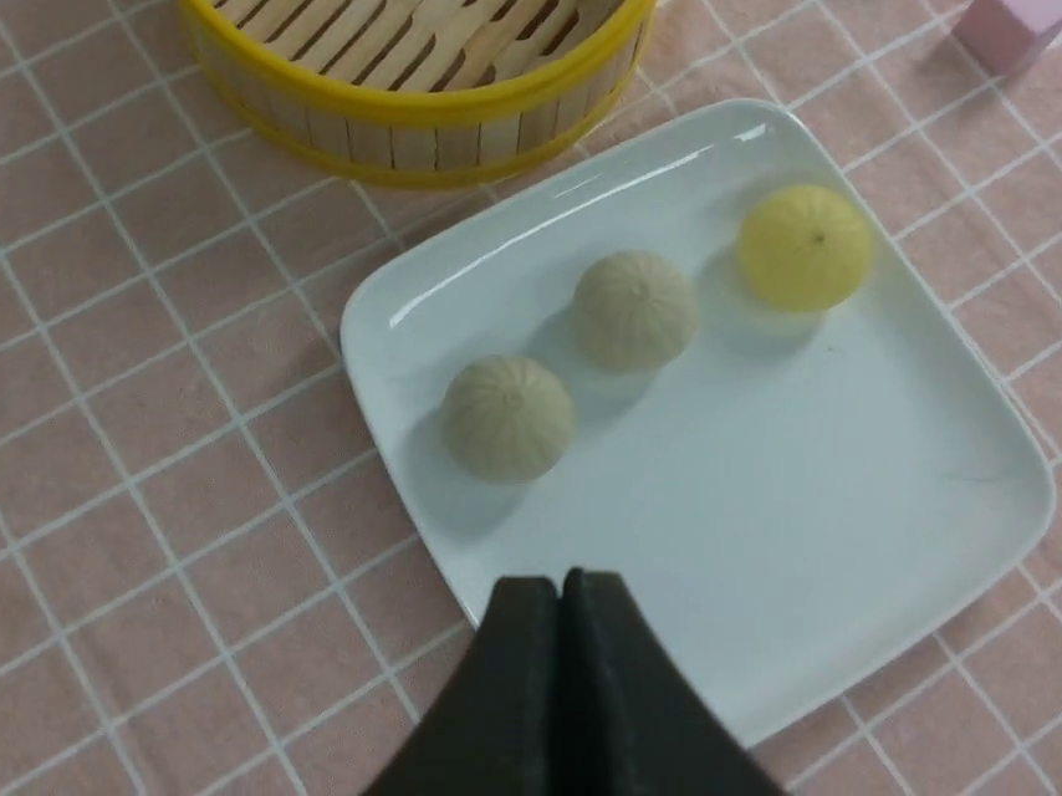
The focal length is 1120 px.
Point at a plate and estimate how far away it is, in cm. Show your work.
Position in the image: (800, 480)
Opposite edges: (526, 190), (854, 682)
Size in pixels = sqrt((854 - 526)^2 + (682 - 190)^2) = 591 px
Actual size: about 23.9 cm
Distance from the camera = focal length * actual size / size in pixels = 1120 * 23.9 / 591 = 45.3 cm
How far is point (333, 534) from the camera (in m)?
0.446
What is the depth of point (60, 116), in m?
0.500
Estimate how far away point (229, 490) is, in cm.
44.9
